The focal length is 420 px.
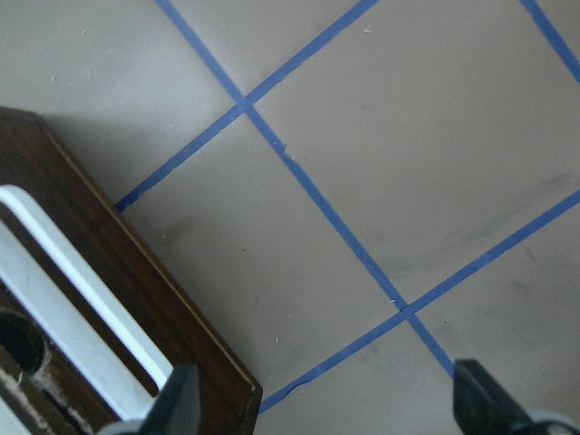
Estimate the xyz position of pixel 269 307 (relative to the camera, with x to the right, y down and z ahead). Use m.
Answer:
(-0.021, 0.085, 0.406)

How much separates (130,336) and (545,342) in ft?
1.18

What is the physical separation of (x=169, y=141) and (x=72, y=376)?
0.22 meters

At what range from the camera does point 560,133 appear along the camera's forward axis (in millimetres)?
355

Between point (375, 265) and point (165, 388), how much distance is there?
0.29 m

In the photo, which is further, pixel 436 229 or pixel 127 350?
pixel 436 229

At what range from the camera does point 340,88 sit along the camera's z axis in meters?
0.37

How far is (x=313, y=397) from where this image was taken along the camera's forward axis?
1.369ft

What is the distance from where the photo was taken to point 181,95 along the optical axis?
1.251 feet

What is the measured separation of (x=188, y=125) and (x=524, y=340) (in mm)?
366

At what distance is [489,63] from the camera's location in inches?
13.87

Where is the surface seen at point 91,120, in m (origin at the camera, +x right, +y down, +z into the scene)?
(-0.187, -0.093, 0.393)

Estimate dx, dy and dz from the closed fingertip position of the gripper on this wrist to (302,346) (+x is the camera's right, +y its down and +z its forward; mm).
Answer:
(-1, 66, 249)

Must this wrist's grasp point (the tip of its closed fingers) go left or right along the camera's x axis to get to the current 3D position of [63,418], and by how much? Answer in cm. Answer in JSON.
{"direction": "left", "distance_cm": 13.1}

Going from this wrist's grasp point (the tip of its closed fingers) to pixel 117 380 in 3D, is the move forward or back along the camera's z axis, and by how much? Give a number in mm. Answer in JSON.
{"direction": "forward", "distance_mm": 97}

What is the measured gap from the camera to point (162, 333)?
13.32 inches

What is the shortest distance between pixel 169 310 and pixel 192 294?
0.149 ft

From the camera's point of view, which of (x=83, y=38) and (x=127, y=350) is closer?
(x=127, y=350)

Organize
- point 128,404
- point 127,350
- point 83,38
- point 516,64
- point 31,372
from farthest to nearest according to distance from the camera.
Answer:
1. point 83,38
2. point 516,64
3. point 127,350
4. point 128,404
5. point 31,372

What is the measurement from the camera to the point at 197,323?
39.2 centimetres

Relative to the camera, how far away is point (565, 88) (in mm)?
349

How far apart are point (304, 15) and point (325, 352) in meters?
0.31

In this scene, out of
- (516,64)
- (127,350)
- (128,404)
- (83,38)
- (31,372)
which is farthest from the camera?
(83,38)

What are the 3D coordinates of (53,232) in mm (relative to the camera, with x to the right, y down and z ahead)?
(-140, 8, 247)

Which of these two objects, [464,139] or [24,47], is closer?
[464,139]

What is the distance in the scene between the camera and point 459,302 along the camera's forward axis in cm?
38.7

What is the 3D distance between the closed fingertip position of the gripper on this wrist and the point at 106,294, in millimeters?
153
